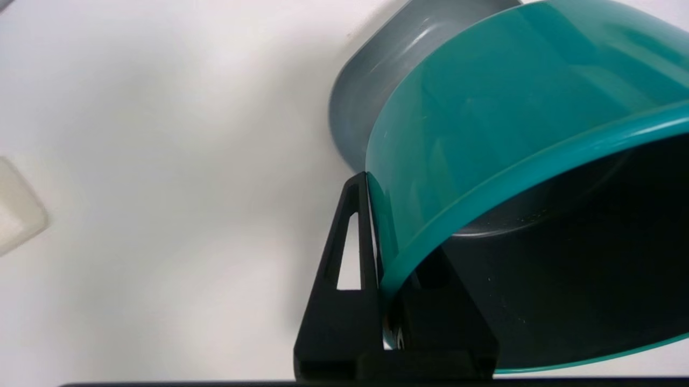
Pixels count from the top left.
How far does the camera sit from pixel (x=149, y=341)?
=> It's roughly 11.2 in from the lens.
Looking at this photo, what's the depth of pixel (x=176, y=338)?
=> 11.1 in.
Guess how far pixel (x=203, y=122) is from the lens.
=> Around 9.7 in.
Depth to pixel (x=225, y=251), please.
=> The camera is 10.4 in from pixel (x=225, y=251).
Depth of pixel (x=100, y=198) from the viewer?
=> 10.3 in.
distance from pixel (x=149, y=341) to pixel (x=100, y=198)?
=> My estimate is 4.9 in.
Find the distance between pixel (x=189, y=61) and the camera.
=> Estimated at 9.4 in.
